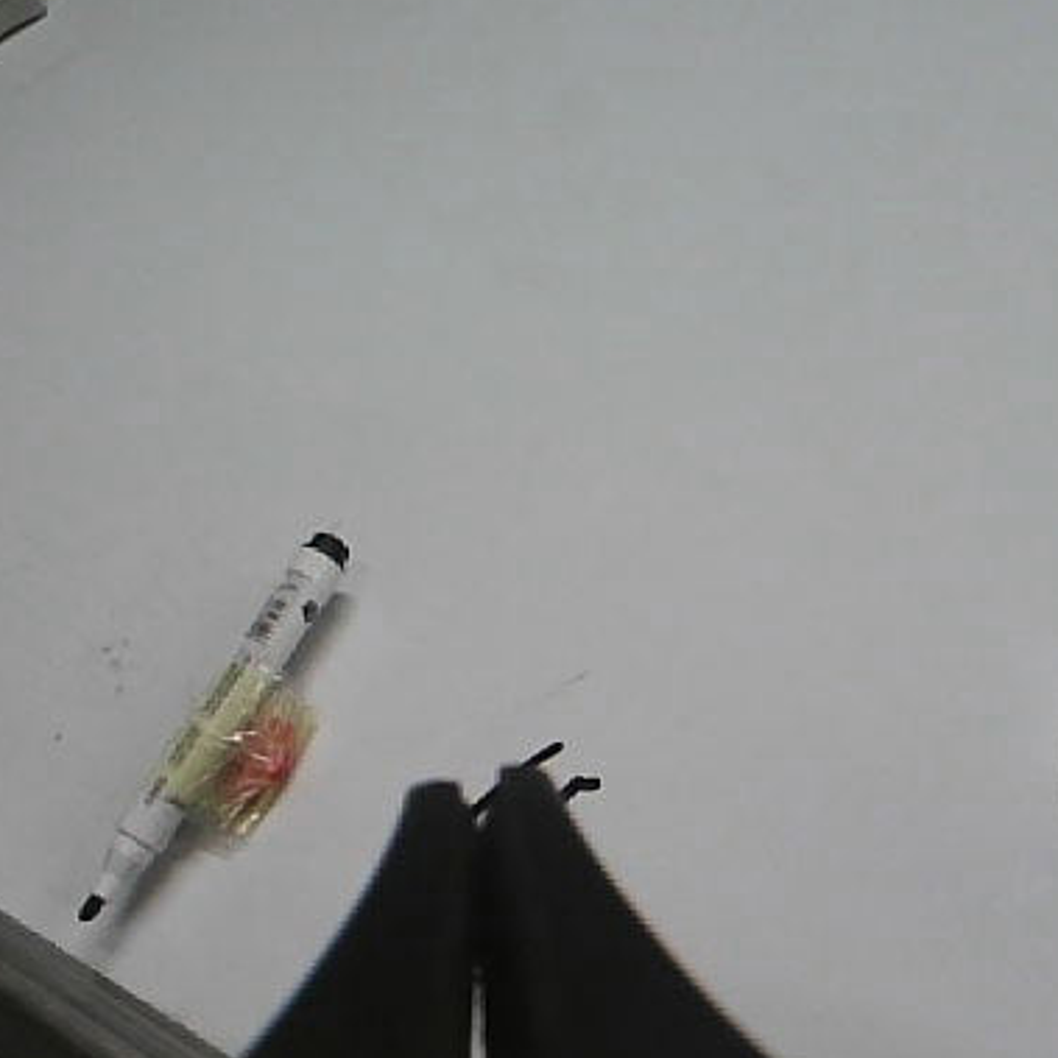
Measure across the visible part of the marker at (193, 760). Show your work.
Real span ≈ 13.1 cm
Opposite edges: (88, 920), (338, 540)
Span in pixels = √((338 - 88)² + (920 - 540)²) = 455 px
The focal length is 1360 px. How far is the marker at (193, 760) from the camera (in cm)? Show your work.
Depth = focal length × real span / span in pixels = 1360 × 13.1 / 455 = 39.2 cm
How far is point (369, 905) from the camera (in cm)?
8.9
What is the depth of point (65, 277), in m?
0.605
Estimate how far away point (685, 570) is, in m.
0.397
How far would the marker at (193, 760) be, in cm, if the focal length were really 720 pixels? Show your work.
Depth = focal length × real span / span in pixels = 720 × 13.1 / 455 = 20.7 cm
